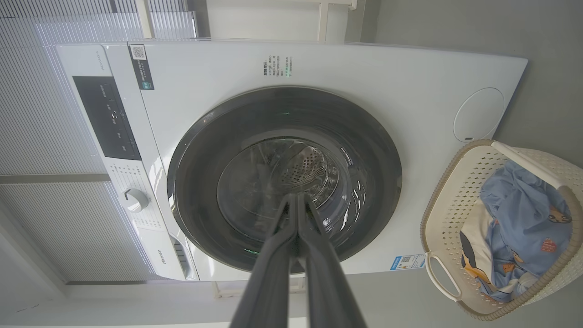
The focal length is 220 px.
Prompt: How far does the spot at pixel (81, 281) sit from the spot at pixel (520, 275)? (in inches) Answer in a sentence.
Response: The distance of the spot at pixel (520, 275) from the spot at pixel (81, 281) is about 125.2 inches.

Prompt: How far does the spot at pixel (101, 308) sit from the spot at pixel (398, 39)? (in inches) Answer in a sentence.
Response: The distance of the spot at pixel (398, 39) from the spot at pixel (101, 308) is about 117.2 inches.

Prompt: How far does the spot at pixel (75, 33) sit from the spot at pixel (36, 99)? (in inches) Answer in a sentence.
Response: The distance of the spot at pixel (36, 99) from the spot at pixel (75, 33) is about 20.3 inches.

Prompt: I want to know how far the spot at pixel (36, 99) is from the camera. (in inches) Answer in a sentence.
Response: Measured from the camera, the spot at pixel (36, 99) is 51.0 inches away.

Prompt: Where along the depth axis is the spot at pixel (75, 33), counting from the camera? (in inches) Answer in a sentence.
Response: Along the camera's viewing axis, the spot at pixel (75, 33) is 44.7 inches out.

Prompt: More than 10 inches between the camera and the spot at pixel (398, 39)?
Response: Yes.

